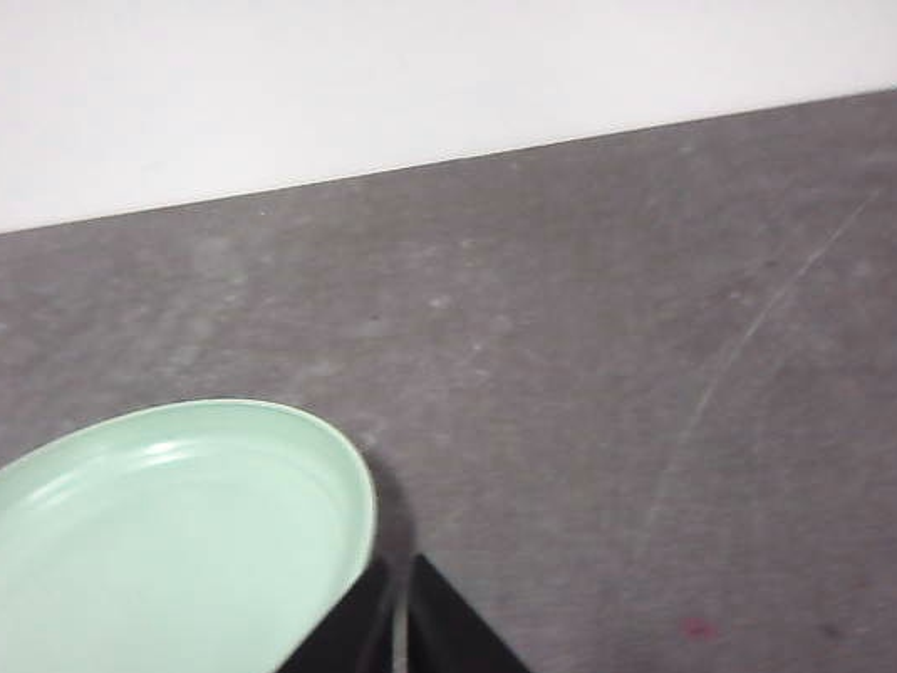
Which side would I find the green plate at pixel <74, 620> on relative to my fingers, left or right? Left, no doubt.
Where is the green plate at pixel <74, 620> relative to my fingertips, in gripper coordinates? The gripper should go 12.6 centimeters to the left, 11.5 centimeters down and 14.1 centimeters forward.
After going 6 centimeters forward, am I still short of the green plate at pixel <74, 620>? yes
